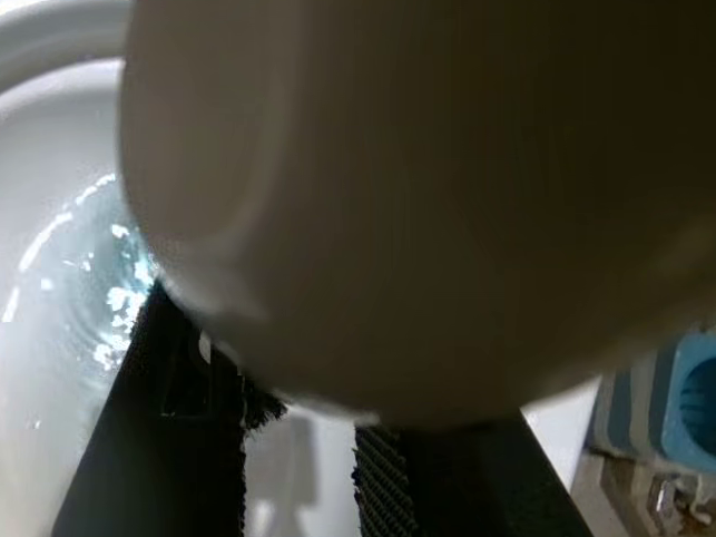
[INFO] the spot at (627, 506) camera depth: 749 mm
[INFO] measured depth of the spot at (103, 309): 436 mm
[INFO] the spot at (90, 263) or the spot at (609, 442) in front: the spot at (90, 263)
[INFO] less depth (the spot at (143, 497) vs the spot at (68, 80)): the spot at (143, 497)
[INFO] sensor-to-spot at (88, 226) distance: 417 mm
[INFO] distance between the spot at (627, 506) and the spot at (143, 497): 755 mm
